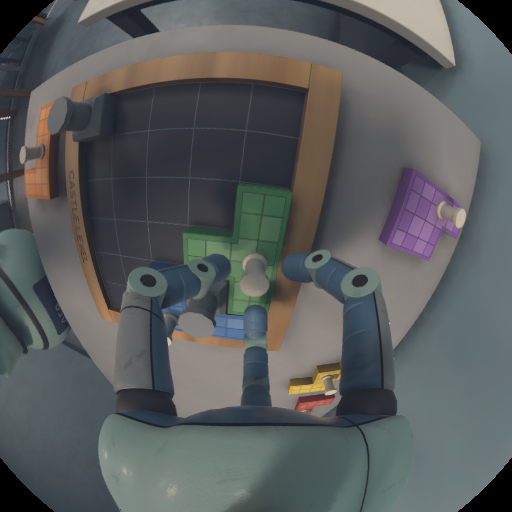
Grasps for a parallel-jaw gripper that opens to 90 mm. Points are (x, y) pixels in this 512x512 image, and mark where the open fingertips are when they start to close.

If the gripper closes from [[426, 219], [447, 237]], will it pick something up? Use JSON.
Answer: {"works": false, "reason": "slips"}

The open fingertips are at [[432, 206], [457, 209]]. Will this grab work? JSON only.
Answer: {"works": true}

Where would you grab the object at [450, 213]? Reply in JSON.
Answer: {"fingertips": [[439, 229], [450, 192]]}

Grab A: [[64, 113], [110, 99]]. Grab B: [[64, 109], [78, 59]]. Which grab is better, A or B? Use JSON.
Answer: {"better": "A", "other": "misses"}

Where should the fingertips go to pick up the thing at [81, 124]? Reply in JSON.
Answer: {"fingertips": [[80, 146], [90, 88]]}

